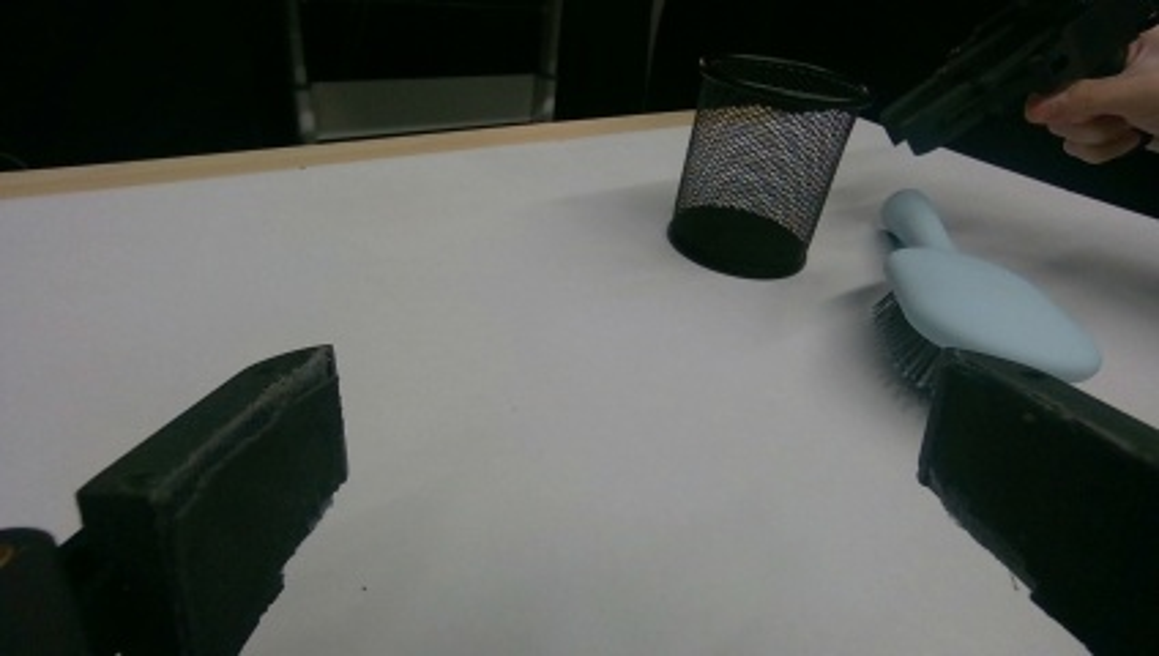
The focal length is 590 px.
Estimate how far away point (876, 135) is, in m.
0.62
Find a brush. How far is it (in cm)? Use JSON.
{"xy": [960, 304], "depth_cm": 23.4}
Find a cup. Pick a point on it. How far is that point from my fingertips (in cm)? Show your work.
Where the fingertips would meet: at (633, 361), depth ≈ 11.2 cm
Cup: at (777, 107), depth ≈ 27.7 cm
Forward = object depth - fingertip depth = 27.7 - 11.2 = 16.5 cm
Right of the fingertips ≈ 8.4 cm
Down from the fingertips ≈ -11.0 cm
Straight-line distance = √(forward² + right² + down²) = √(16.5² + 8.4² + (-11.0)²) = 21.5 cm
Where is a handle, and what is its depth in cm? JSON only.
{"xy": [911, 220], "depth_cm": 35.6}
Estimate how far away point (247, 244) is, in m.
0.29
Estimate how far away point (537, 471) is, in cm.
19.6
